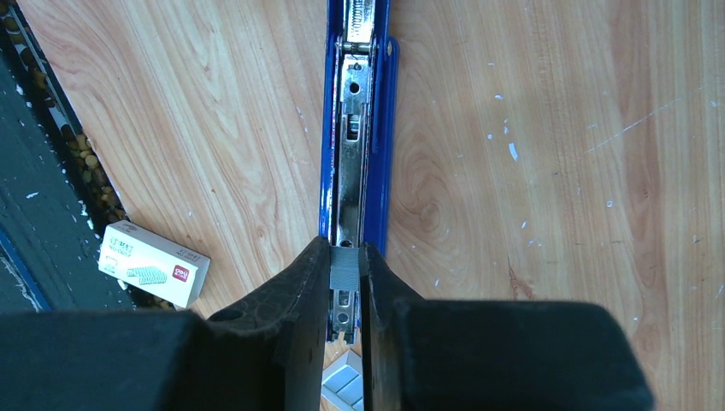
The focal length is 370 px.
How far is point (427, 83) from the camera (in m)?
0.167
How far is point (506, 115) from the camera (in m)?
0.167
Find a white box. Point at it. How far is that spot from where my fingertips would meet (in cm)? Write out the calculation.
Where the fingertips would meet: at (344, 248), depth ≈ 14.9 cm
White box: at (152, 263), depth ≈ 19.8 cm
Ahead = object depth − fingertip depth = 19.8 − 14.9 = 4.9 cm
Right of the fingertips ≈ -10.6 cm
Down from the fingertips ≈ 1.4 cm
Total distance = √(ahead² + right² + down²) = √(4.9² + (-10.6)² + 1.4²) = 11.8 cm
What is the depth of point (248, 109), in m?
0.180
